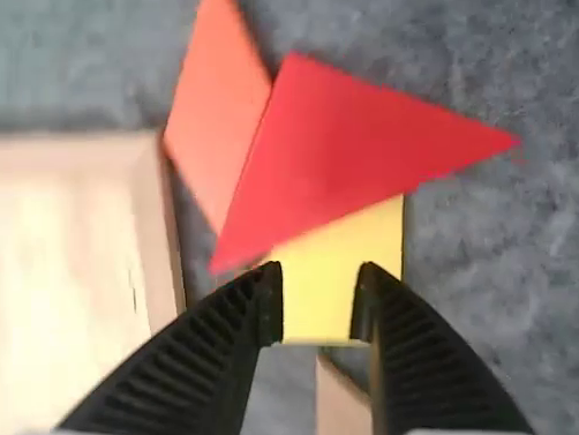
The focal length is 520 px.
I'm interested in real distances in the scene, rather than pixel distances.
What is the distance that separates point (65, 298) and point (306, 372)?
8.8 centimetres

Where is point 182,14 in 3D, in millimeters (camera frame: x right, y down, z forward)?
(-32, -61, 157)

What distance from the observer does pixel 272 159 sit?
0.527 feet

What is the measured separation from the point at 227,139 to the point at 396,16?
0.063m

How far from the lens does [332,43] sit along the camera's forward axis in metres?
0.155

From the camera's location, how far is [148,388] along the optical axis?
0.293 feet

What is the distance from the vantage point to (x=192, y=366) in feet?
0.310

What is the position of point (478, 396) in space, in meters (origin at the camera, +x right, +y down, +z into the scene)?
(0.032, 0.030, 0.087)

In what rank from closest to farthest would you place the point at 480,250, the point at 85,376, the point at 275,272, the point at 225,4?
the point at 275,272, the point at 225,4, the point at 480,250, the point at 85,376

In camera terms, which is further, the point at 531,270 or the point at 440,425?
the point at 531,270

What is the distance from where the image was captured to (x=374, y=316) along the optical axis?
114mm

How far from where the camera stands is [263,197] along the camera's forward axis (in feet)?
0.539

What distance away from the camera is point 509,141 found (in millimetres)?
157

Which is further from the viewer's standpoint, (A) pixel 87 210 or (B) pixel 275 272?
(A) pixel 87 210

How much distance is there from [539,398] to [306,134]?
0.124m

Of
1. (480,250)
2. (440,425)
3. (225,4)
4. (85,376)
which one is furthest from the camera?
(85,376)

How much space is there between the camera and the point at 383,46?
154 millimetres

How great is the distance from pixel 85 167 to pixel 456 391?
0.422 feet

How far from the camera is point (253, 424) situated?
7.71 inches

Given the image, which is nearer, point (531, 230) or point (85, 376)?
point (531, 230)

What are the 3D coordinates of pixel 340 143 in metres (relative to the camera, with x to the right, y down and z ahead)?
(0.016, -0.023, 0.157)

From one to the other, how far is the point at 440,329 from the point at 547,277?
0.085m

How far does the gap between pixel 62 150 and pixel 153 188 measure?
0.030 metres
